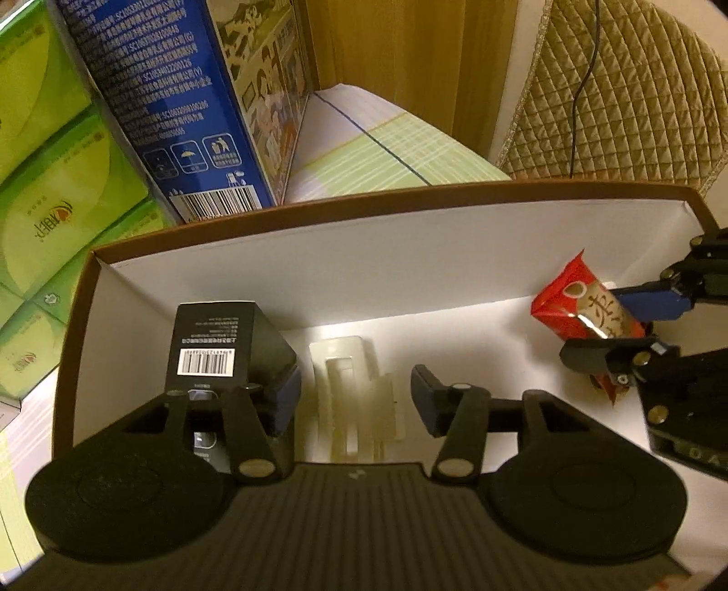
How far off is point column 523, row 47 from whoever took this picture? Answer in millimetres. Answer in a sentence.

Point column 523, row 47 is at a depth of 518 mm.

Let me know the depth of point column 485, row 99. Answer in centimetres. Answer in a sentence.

The distance from the camera to point column 485, row 99 is 63.0 cm.

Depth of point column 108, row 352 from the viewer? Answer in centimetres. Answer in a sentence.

The z-distance from the camera to point column 108, row 352 is 12.9 cm.

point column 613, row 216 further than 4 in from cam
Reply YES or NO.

YES

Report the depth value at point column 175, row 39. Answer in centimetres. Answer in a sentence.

The depth of point column 175, row 39 is 12.4 cm.

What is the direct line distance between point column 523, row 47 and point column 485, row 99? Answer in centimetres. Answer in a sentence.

In the real scene, point column 523, row 47 and point column 485, row 99 are separated by 15.9 cm, point to point.

